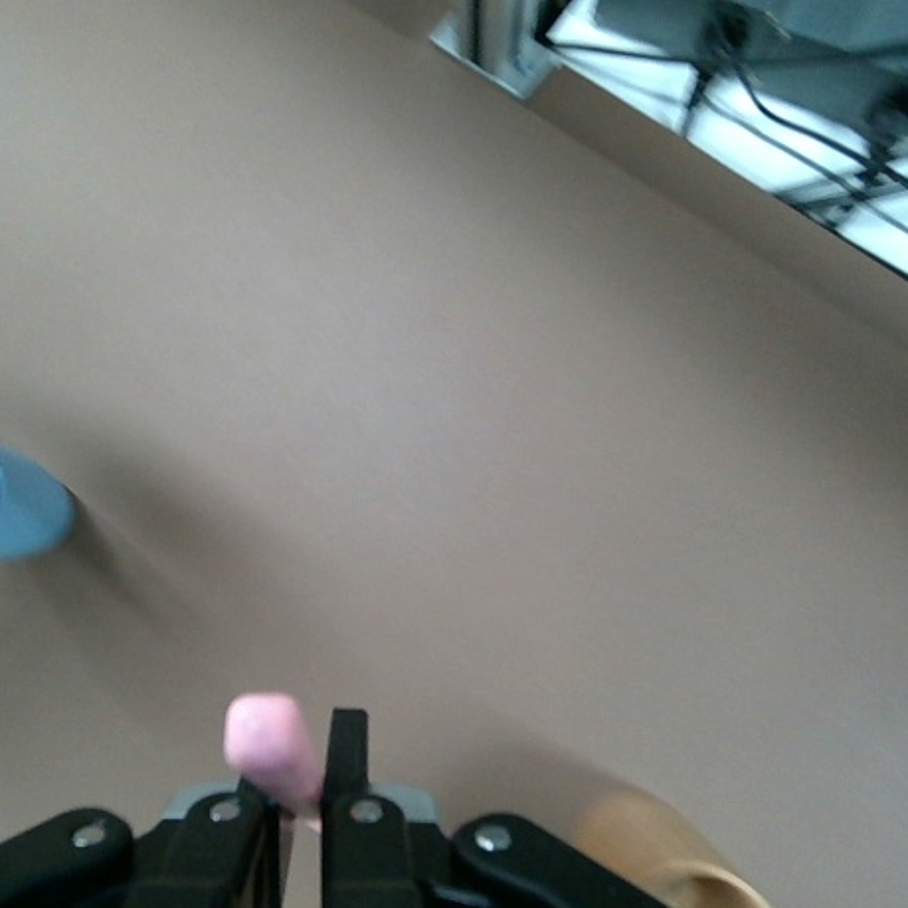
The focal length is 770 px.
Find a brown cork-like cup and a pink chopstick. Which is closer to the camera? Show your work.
Brown cork-like cup: at (681, 871), depth ≈ 35.0 cm
Pink chopstick: at (270, 748), depth ≈ 12.3 cm
Compare the depths: 12.3 < 35.0
Closer to the camera: pink chopstick
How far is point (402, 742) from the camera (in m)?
0.489
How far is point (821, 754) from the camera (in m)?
0.455
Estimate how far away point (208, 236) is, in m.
0.550
